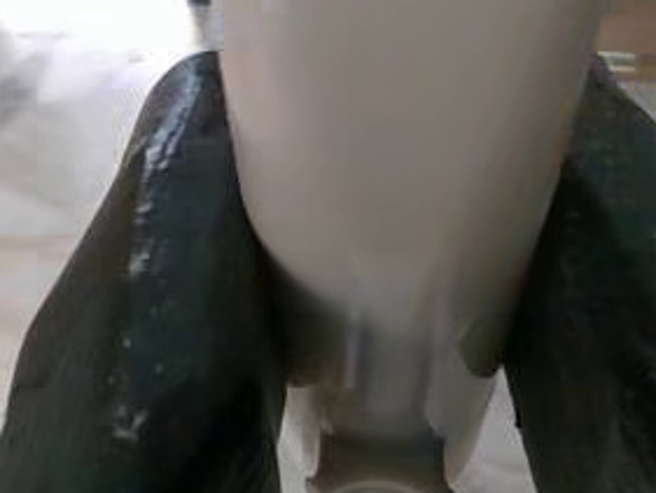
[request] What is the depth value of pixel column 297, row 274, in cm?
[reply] 6.7 cm or so.
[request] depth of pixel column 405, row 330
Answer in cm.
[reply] I'd say 6.9 cm.
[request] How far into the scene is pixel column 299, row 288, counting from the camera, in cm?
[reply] I'd say 6.8 cm.
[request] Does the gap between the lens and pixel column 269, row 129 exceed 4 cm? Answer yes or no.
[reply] yes
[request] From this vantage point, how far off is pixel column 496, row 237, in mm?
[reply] I'd say 63 mm.
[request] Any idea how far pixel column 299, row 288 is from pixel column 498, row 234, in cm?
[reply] Around 1.4 cm.
